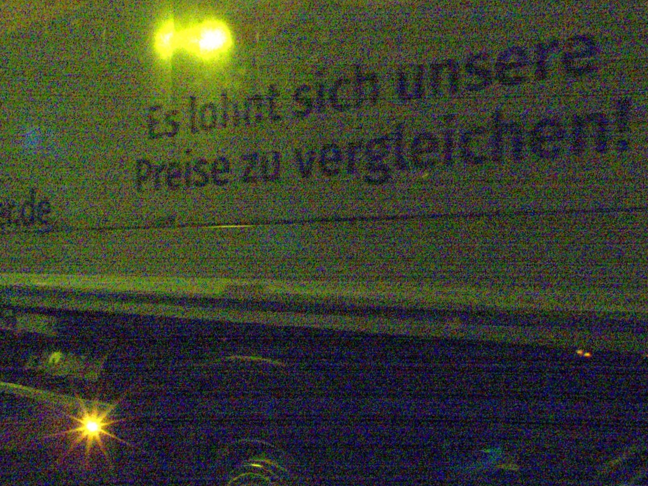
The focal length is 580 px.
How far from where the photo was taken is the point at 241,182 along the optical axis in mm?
1923

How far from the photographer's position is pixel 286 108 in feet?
6.48

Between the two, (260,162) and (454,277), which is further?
(260,162)

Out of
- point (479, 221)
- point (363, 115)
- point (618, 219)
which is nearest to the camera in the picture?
point (618, 219)

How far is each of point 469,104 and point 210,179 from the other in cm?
92

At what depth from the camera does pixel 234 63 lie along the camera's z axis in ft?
6.78

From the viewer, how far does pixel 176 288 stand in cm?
212

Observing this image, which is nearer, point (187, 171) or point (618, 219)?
point (618, 219)

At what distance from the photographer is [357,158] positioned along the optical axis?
1.79 m

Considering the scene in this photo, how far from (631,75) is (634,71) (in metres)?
0.02

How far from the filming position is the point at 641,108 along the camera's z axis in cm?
137

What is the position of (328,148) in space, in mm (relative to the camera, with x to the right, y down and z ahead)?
(13, -304, 1939)

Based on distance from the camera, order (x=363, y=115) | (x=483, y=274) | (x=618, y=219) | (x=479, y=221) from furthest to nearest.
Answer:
(x=363, y=115), (x=479, y=221), (x=483, y=274), (x=618, y=219)

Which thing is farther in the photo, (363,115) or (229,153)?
(229,153)

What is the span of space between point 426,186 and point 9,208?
2.06 meters

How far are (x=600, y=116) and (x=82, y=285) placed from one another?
200cm

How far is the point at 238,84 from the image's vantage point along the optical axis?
81.5 inches

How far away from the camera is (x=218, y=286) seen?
2.02 meters

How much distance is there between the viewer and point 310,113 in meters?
1.86

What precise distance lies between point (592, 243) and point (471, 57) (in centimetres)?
57

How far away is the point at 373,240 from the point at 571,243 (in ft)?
1.72

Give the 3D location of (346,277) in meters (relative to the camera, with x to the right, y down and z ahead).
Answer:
(0.07, 0.10, 1.73)

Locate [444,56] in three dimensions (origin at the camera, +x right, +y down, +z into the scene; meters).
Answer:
(0.33, -0.49, 1.59)
